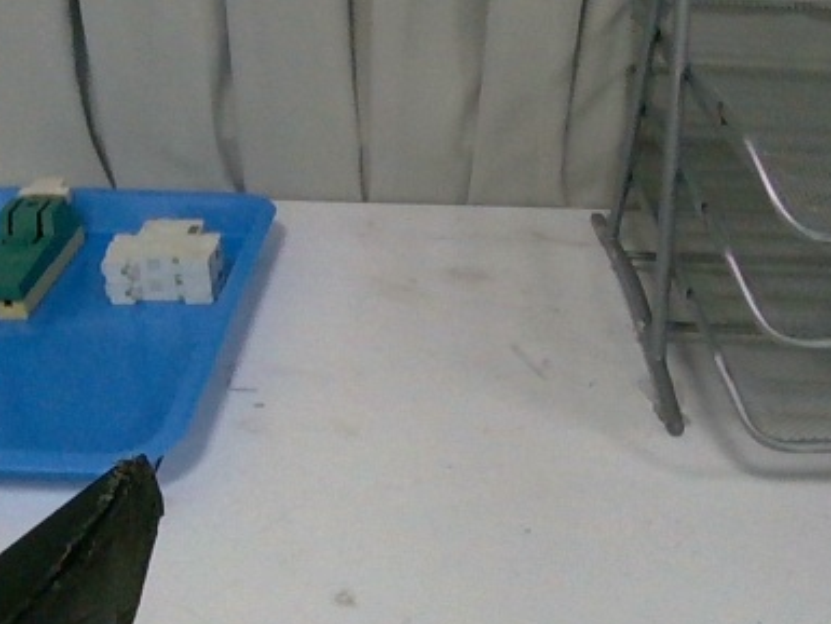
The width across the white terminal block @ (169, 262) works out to 8 cm.
